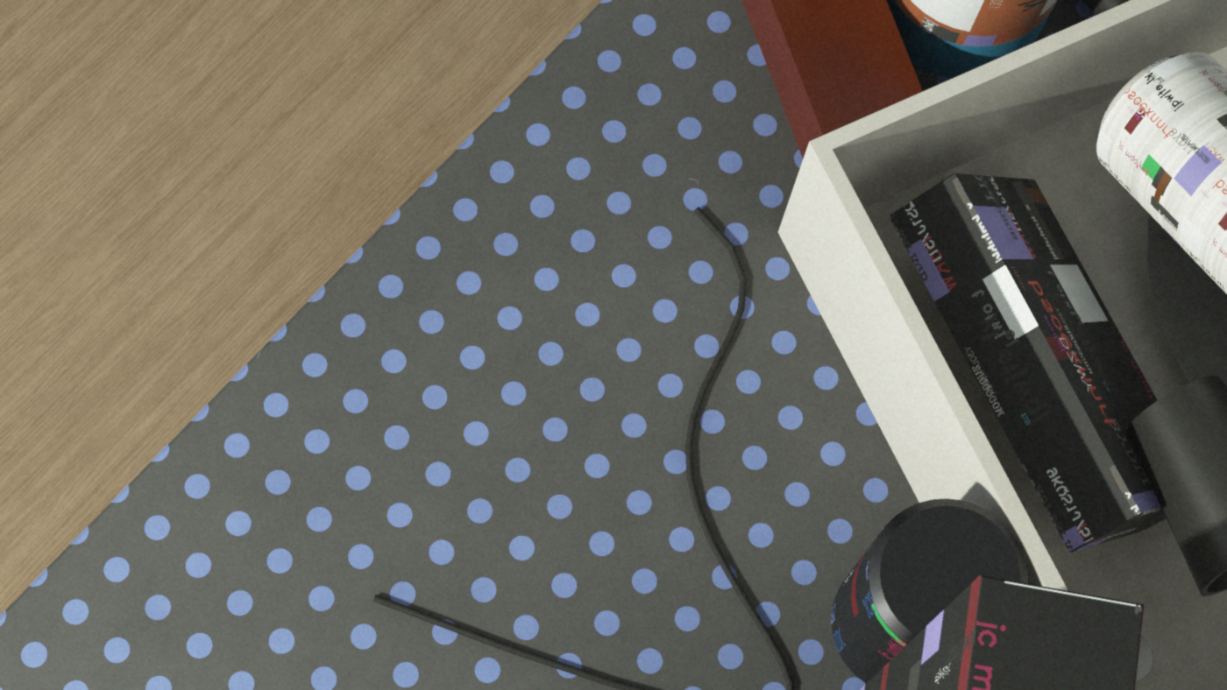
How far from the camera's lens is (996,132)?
1.109 metres

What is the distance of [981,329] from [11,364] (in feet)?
3.929

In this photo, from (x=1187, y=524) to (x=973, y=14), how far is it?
25.8 cm

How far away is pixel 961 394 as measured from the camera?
0.980 meters

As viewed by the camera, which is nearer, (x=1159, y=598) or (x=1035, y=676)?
(x=1035, y=676)

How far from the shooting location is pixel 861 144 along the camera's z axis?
3.353 feet

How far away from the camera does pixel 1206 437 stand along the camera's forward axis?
98.8 cm

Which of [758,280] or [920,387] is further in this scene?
[758,280]

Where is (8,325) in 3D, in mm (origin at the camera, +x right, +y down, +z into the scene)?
(-523, -17, 2022)

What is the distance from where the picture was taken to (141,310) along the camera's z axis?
2031mm

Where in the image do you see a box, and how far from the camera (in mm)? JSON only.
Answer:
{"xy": [1038, 348], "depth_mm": 1012}

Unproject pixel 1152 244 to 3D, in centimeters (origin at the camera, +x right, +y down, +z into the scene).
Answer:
(25.5, -4.7, 110.7)

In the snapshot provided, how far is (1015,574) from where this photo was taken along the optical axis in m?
0.957

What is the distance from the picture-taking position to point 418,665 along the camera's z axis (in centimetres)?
105.8

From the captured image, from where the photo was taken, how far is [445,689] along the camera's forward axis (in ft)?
3.462

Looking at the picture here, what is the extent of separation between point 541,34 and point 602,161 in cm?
101.1

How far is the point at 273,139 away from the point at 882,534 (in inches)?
48.03

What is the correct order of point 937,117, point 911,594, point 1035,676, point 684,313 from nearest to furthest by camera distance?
point 1035,676, point 911,594, point 937,117, point 684,313
